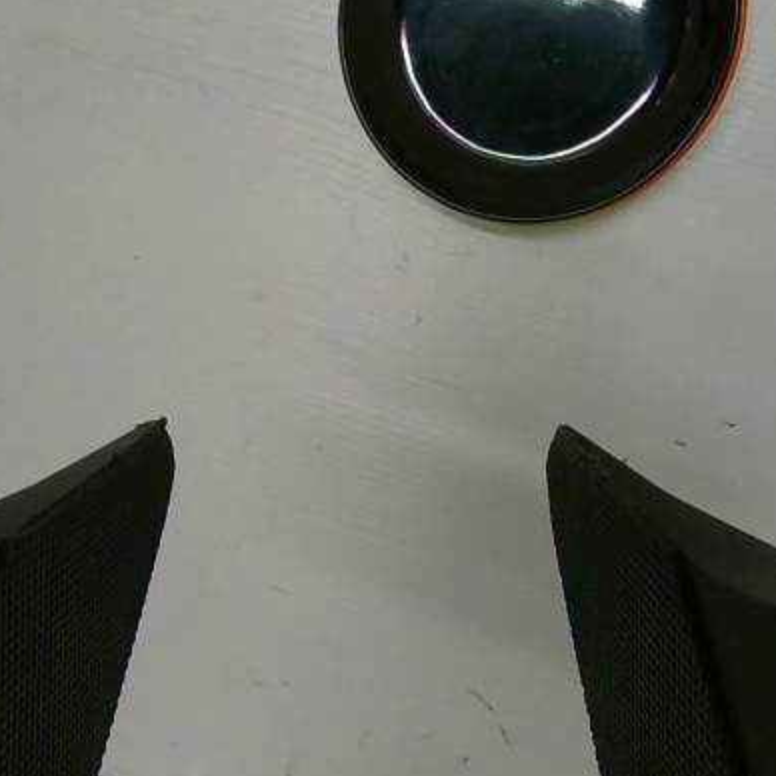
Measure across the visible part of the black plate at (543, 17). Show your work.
Physical span: about 15.1 cm
Edges: (341, 42), (741, 42)
Span in the image = 741 - 341 = 400 px
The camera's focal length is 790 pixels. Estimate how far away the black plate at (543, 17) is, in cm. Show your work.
Depth = focal length * physical span / span in the image = 790 * 15.1 / 400 = 29.8 cm
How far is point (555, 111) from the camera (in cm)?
30.8
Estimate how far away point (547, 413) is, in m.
0.353
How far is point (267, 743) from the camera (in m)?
0.420
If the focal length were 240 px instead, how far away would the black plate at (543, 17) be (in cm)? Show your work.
Depth = focal length * physical span / span in the image = 240 * 15.1 / 400 = 9.1 cm
